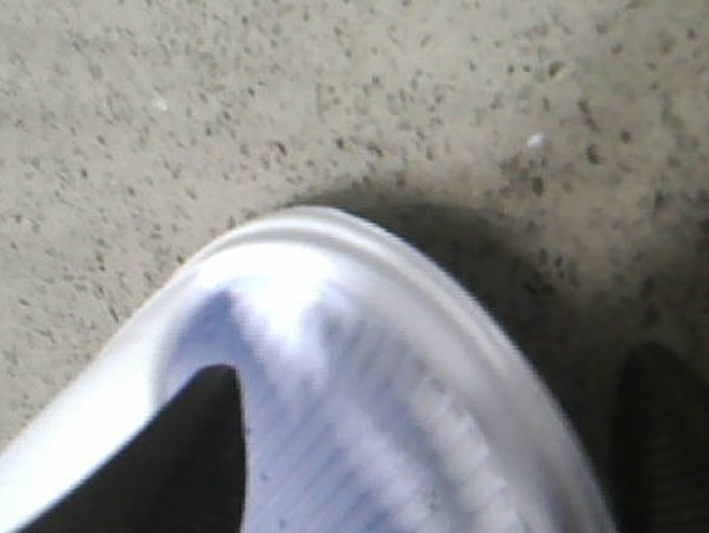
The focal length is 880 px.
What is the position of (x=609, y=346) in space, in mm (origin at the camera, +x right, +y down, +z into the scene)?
(38, 12, 130)

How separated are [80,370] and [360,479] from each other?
0.344ft

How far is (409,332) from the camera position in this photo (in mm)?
126

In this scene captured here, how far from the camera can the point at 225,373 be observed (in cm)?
11.6

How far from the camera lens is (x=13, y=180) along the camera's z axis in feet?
0.79

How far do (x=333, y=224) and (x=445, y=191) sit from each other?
0.02 m

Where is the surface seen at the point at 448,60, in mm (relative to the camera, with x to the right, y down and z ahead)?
(16, -35, 146)

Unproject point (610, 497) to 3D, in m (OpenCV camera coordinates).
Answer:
(0.037, 0.033, 0.129)

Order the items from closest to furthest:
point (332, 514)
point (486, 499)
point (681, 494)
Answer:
point (681, 494), point (486, 499), point (332, 514)

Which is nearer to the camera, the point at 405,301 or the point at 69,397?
the point at 405,301

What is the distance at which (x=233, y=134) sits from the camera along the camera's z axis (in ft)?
0.60

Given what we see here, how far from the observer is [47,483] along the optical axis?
15.4cm

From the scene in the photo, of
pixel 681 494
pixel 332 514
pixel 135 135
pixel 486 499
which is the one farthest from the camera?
pixel 135 135

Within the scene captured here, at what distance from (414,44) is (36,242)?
0.418ft

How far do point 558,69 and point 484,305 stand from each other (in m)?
0.04

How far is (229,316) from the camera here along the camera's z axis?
0.497 ft

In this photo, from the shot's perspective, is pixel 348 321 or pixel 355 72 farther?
pixel 355 72

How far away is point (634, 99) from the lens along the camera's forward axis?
124mm

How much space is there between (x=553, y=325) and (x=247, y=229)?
0.05m

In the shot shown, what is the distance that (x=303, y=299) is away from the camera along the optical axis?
14.4cm

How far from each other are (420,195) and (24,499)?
0.271 ft

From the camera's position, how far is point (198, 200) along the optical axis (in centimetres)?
19.1

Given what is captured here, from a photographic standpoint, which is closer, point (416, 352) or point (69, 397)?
point (416, 352)
